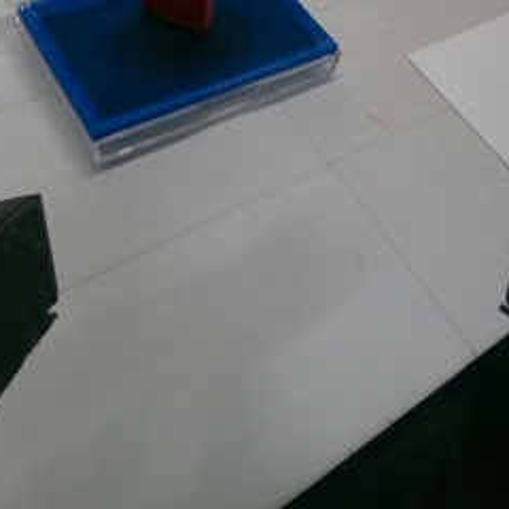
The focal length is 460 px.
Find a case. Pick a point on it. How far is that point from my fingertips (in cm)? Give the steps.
Where the fingertips would meet: at (270, 234), depth: about 10.8 cm
Case: at (170, 64), depth: about 21.2 cm
Ahead = object depth - fingertip depth = 21.2 - 10.8 = 10.4 cm
Right of the fingertips: about -4.2 cm
Down from the fingertips: about -8.3 cm
Straight-line distance = sqrt(ahead^2 + right^2 + down^2) = sqrt(10.4^2 + (-4.2)^2 + (-8.3)^2) = 14.0 cm
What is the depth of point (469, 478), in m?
0.171
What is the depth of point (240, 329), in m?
0.180
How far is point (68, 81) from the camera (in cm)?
19.9
